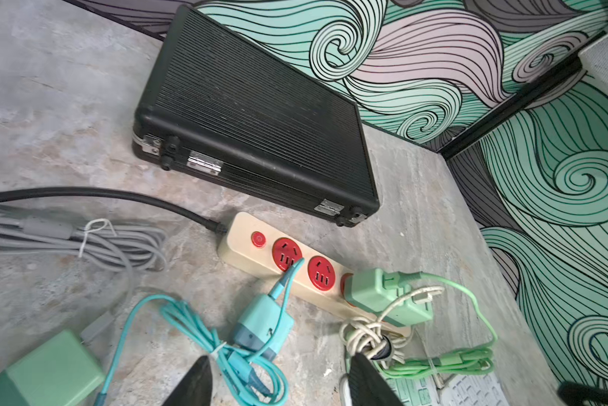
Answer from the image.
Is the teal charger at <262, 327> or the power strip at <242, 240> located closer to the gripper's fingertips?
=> the teal charger
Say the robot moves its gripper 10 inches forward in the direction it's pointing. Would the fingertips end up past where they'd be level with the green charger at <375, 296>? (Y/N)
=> Y
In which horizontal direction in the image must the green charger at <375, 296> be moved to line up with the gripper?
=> left
